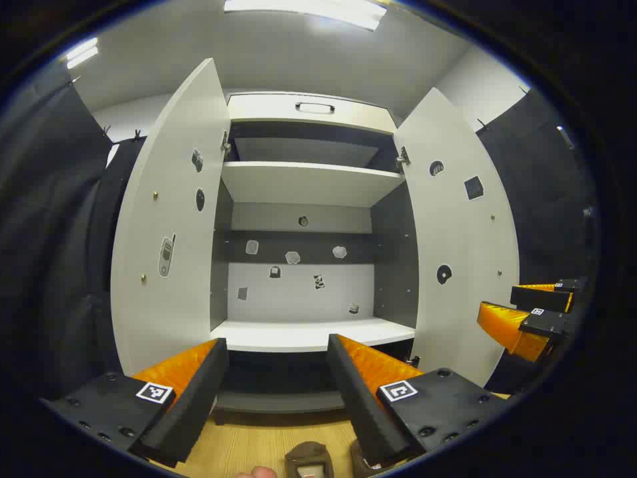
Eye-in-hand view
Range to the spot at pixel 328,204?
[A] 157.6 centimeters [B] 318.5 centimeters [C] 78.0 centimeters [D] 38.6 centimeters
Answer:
C
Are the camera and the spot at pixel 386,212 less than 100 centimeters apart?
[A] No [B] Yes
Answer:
B
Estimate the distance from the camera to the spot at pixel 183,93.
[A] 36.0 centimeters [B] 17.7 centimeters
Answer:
B
